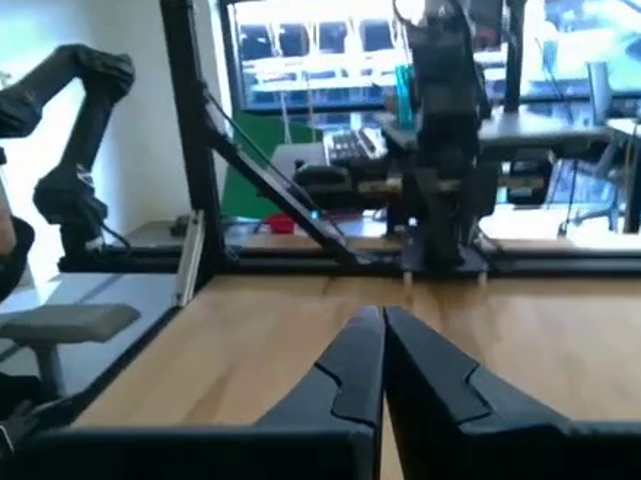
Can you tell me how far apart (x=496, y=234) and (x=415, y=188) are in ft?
1.455

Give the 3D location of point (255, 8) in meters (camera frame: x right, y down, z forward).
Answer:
(-0.458, -1.654, 3.382)

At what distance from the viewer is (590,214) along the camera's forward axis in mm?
3106

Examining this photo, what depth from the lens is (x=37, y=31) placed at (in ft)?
9.086

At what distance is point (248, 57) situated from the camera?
3.499 meters

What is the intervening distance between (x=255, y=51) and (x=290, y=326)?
10.719 feet

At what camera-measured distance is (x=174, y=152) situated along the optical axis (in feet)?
11.417

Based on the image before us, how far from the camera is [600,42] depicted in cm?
306.5

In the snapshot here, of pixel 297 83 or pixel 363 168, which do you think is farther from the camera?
pixel 297 83

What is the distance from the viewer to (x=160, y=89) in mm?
3348

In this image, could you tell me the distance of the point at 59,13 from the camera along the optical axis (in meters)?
2.904

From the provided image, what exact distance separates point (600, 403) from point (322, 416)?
0.460 meters

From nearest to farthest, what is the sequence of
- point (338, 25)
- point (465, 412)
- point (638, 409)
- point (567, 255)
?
1. point (465, 412)
2. point (638, 409)
3. point (567, 255)
4. point (338, 25)

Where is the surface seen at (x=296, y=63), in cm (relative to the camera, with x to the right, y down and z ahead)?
(-17.0, -128.2, 343.6)

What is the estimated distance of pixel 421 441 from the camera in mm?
72

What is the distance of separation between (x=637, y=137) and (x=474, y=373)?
8.790 ft

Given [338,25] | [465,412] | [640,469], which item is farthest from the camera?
[338,25]

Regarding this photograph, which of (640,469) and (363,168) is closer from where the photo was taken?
(640,469)

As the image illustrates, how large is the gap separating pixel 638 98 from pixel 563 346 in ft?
11.087

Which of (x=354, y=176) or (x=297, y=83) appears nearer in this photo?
(x=354, y=176)

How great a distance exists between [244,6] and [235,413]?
11.494ft

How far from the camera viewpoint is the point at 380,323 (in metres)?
0.092

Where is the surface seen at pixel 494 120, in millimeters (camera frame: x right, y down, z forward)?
(455, -314, 1211)
